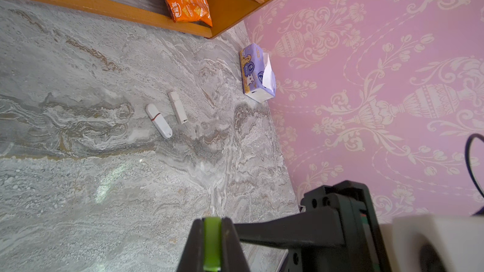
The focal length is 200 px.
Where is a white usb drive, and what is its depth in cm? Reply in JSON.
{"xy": [157, 118], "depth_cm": 31.6}
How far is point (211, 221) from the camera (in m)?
0.09
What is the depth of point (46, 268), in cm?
18.7
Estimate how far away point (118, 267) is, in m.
0.23
